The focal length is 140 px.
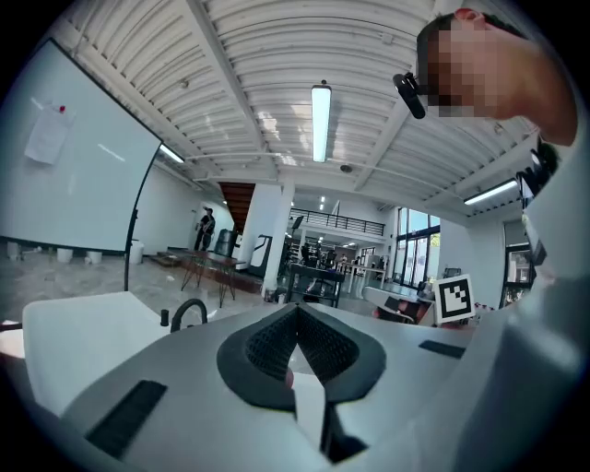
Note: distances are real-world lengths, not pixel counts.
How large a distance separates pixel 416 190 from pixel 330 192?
207.1 centimetres

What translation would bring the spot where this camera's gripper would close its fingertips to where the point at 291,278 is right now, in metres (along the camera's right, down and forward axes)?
(-0.070, 0.790, 2.442)

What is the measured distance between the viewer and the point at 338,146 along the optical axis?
2028 millimetres

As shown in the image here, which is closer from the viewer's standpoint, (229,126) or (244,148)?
(229,126)

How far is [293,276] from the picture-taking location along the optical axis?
2.553m

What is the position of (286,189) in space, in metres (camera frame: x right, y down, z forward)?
(-0.207, -1.061, 3.172)

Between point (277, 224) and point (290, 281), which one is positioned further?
point (277, 224)

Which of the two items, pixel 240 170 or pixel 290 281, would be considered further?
pixel 240 170

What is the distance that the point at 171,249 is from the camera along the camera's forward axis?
12.124ft

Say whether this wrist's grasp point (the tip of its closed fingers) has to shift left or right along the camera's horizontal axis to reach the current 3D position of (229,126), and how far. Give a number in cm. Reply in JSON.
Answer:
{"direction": "left", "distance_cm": 114.9}

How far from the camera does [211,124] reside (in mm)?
1855

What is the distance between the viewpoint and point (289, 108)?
1496mm

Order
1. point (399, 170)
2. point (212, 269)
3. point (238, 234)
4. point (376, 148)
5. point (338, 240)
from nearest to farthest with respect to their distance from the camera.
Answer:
point (376, 148), point (399, 170), point (212, 269), point (238, 234), point (338, 240)

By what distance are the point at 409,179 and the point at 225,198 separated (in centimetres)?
512.1

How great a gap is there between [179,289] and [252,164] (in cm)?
308.4

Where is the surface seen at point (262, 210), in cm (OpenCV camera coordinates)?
(-87.5, -63.6, 361.9)

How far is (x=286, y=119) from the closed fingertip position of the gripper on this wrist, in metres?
2.366

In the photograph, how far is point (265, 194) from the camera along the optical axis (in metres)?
3.599

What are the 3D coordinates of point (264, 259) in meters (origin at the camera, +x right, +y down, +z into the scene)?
(-0.765, 0.623, 3.353)

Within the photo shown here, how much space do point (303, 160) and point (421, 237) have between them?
6.028 metres

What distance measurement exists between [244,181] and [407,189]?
4.049m

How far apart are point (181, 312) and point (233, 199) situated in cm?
447.8

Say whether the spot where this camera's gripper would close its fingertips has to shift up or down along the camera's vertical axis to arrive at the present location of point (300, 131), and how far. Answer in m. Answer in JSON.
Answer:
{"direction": "up", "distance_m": 1.680}

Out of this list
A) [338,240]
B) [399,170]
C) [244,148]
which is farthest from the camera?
[338,240]

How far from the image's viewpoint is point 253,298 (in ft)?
8.586

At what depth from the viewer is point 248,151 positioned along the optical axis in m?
2.587

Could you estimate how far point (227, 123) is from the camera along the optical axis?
1.829 meters
